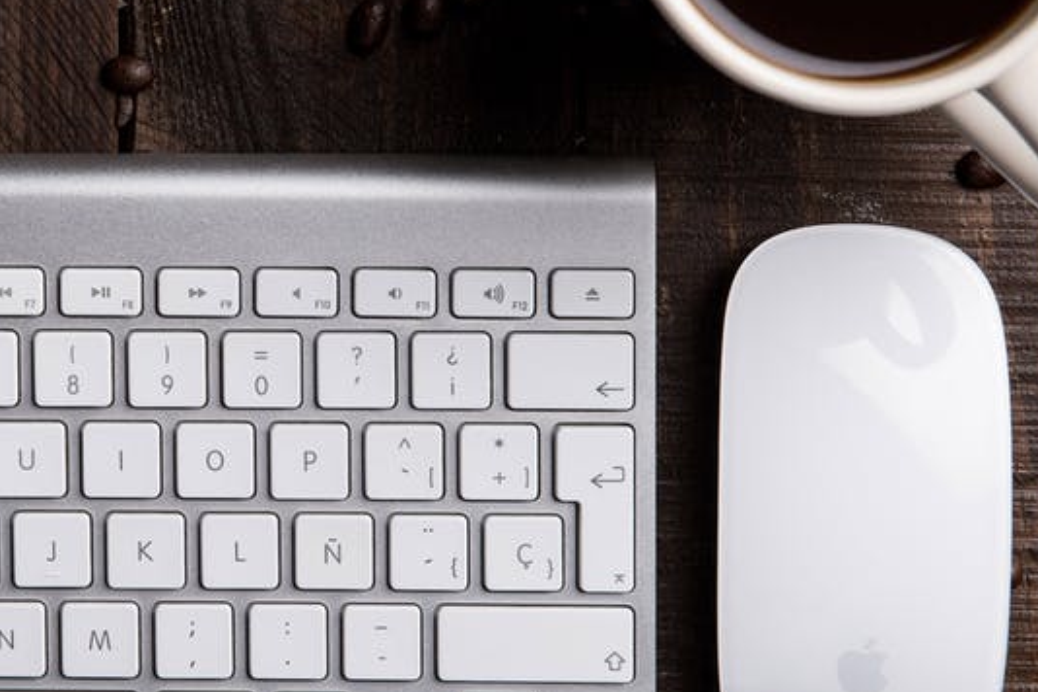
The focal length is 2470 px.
Along its longest axis, how long is the white keyboard key @ 533,644?
=> approximately 3.9 centimetres
